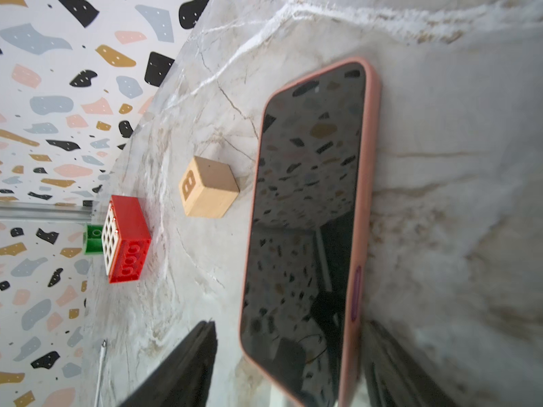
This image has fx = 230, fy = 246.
Is the separation between the red block and the tool tip below 130 mm? (yes/no)

No.

Relative to my gripper, is the pink-cased phone on the left or the right?

Right.

Robot, how far up or down in your own frame do you need to shift to line up with the pink-cased phone? No need to be exact.

15 mm down.

